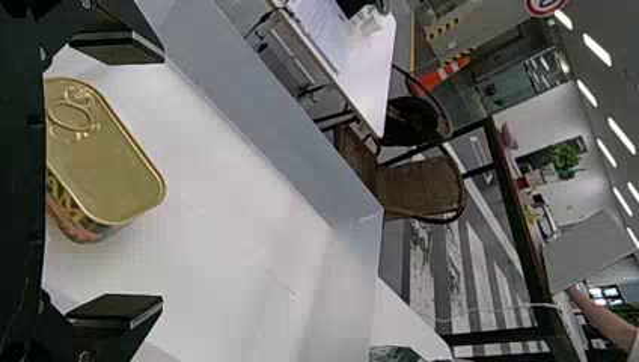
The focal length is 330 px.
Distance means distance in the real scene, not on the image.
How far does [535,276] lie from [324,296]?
0.983 metres

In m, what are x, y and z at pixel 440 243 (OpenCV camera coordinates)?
(1.209, 0.639, 3.255)

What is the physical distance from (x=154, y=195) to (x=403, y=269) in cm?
242.9

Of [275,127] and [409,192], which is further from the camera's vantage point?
[409,192]

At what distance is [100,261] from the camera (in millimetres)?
232

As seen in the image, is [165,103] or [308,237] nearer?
[165,103]

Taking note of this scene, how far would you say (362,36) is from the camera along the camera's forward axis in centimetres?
127.4

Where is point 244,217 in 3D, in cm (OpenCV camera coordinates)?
(-8.0, 4.1, 35.0)

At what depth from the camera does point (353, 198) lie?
1.388 ft

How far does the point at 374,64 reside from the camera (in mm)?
1277

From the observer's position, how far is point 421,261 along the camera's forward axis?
275.2 cm

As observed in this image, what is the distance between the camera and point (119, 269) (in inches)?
9.44

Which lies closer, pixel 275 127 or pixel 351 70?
pixel 275 127

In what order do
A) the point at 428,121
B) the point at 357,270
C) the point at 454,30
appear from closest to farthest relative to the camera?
the point at 357,270 < the point at 428,121 < the point at 454,30

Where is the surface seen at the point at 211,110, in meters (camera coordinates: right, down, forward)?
(-0.123, -0.078, 0.369)

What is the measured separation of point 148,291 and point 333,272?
210 millimetres

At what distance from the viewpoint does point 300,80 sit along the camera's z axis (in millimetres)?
2233

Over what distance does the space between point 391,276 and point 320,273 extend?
202.3 cm

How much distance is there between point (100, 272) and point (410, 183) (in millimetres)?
1472

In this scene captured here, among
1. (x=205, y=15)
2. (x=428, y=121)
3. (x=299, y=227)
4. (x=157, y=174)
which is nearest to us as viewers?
(x=157, y=174)

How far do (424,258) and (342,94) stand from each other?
2223 mm

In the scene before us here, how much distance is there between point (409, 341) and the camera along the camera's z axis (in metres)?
0.533

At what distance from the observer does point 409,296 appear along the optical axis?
2.377 m
